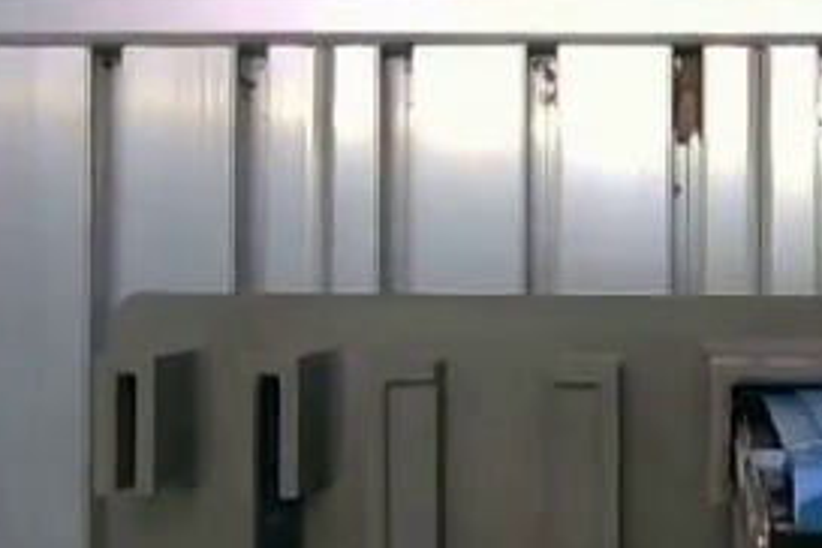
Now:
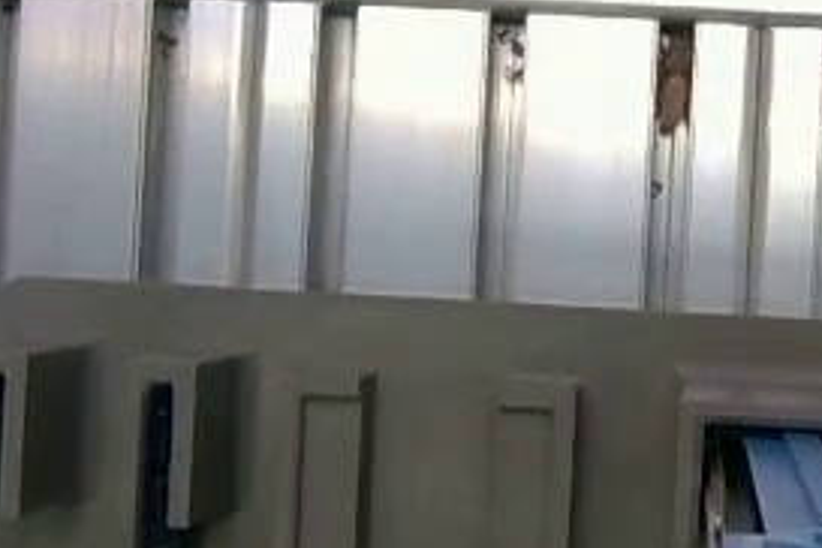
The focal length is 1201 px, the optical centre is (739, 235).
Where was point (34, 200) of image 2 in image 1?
[142, 227]
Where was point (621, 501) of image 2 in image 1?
[661, 458]
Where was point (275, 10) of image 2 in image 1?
[340, 54]
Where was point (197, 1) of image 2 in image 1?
[273, 49]
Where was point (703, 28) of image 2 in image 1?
[709, 50]
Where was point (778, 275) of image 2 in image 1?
[785, 260]
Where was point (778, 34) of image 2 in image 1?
[774, 52]
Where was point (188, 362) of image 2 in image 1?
[290, 358]
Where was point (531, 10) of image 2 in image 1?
[561, 42]
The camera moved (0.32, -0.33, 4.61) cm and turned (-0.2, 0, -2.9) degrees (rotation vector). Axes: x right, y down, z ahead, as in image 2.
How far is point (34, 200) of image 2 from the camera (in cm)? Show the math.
Same point in image 1: (142, 227)
Lens distortion: small
Corrected for the turn = (142, 227) rotated by (0.2, 0, 2.9) degrees = (143, 193)
Shift in x = 143 − 34 = 109 px
Pixels from centre = 143 − 739 = -596 px
Depth = (focal length × move right − pixels from centre × move ahead) ÷ shift = (1201 × 0.32 − (-596) × 4.61) ÷ 109 = (384.32 − (-2747.56)) ÷ 109 = 3131.88 ÷ 109 = 28.7 cm
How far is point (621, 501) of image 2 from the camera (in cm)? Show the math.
Same point in image 1: (661, 458)
Lens distortion: small
Corrected for the turn = (661, 458) rotated by (0.2, 0, 2.9) degrees = (650, 449)
Shift in y = 449 − 501 = -52 px
Pixels from centre = 449 − 235 = 214 px
Depth = (focal length × move down − pixels from centre × move ahead) ÷ shift = (1201 × (-0.33) − 214 × 4.61) ÷ (-52) = (-396.33 − 986.54) ÷ (-52) = -1382.87 ÷ (-52) = 26.6 cm
